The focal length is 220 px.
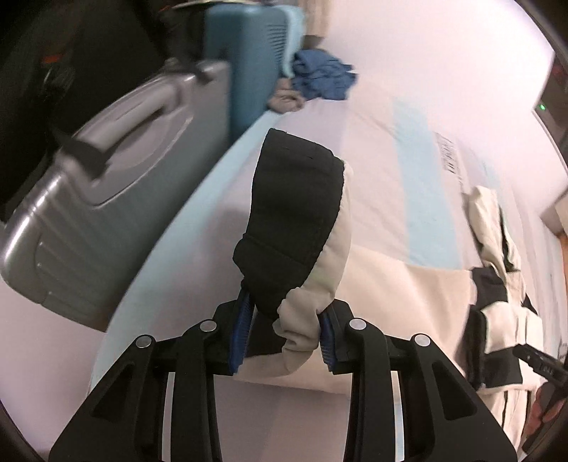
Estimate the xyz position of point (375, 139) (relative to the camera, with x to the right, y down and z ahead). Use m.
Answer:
(0.224, -0.227, 0.454)

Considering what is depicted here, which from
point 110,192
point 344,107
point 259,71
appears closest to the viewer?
point 110,192

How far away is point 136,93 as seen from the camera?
0.611ft

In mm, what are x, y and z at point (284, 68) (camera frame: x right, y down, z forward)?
(7, -453, 473)

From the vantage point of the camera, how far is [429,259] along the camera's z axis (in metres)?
0.300

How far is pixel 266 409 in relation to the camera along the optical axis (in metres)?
0.152

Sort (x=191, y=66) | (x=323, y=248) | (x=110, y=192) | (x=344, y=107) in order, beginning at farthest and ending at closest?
(x=344, y=107) → (x=191, y=66) → (x=110, y=192) → (x=323, y=248)

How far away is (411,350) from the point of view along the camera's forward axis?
0.060 metres

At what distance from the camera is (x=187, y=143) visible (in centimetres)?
29.0

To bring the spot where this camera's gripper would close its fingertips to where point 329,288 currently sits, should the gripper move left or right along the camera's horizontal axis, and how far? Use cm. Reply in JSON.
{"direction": "right", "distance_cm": 2.1}

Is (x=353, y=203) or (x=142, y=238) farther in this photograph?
(x=353, y=203)

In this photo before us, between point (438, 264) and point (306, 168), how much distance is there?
1.119 ft

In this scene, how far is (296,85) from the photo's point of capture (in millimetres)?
506

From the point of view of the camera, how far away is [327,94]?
51.9 centimetres

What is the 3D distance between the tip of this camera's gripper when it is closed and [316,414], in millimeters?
142

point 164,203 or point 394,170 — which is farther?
point 394,170

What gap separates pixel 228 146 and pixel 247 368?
0.426 meters

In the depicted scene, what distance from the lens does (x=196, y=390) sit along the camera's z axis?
0.152 ft

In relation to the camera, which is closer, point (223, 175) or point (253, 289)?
point (253, 289)

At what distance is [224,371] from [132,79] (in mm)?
345

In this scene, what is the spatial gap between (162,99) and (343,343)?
0.979ft

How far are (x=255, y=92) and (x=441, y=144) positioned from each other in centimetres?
58.2

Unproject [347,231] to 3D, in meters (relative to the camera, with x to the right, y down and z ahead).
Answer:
(0.028, -0.002, 0.090)

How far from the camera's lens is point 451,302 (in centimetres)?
21.0

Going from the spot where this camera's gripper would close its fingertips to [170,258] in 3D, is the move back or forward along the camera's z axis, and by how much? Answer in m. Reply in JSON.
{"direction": "forward", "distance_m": 0.115}

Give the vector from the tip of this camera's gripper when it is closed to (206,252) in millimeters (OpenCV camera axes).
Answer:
(-91, -14, 124)

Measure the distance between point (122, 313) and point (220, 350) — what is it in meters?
0.218
